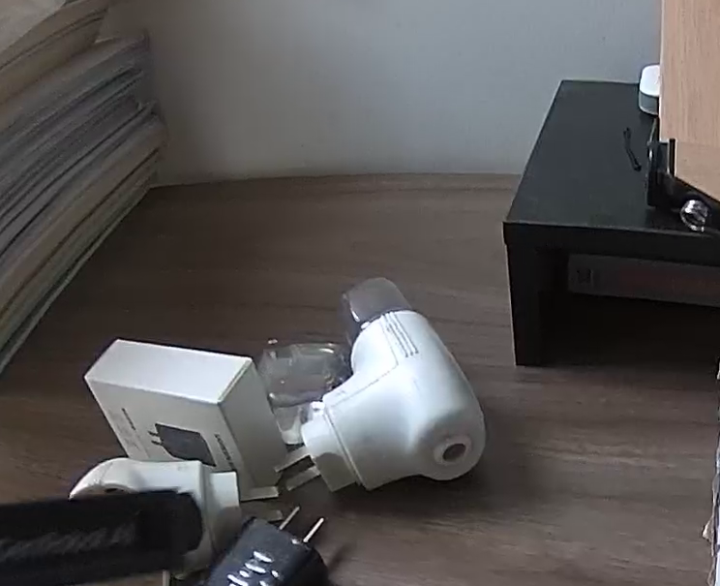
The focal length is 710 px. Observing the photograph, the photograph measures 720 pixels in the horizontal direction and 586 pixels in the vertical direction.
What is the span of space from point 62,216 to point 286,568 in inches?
13.16

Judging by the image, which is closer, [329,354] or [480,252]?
[329,354]

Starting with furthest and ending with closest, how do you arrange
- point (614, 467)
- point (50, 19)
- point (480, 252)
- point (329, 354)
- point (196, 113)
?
point (196, 113) → point (50, 19) → point (480, 252) → point (329, 354) → point (614, 467)

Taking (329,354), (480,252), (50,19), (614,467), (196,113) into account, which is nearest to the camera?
(614,467)

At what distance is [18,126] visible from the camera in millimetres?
420

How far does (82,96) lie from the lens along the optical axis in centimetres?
48.4

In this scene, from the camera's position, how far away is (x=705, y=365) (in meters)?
0.300

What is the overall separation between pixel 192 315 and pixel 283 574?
8.57 inches

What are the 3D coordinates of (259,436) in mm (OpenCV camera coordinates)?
(-40, 54, 279)

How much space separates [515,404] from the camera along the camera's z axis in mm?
304

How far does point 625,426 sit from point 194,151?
0.436 meters

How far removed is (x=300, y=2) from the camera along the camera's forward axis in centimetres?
48.9

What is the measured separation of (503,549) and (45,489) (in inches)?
8.81

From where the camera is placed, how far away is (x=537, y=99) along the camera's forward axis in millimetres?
468

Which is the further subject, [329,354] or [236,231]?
[236,231]

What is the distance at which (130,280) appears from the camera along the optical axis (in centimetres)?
47.4

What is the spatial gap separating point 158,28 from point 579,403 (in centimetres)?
43.8

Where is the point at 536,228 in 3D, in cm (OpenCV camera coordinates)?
(6.8, -2.7, 28.0)

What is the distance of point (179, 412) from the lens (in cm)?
27.1

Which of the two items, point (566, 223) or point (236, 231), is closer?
point (566, 223)

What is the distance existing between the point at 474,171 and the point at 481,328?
0.638 ft

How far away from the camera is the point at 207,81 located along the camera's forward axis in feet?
1.805

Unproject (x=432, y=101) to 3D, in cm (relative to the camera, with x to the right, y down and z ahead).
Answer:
(4.5, -13.6, 49.8)
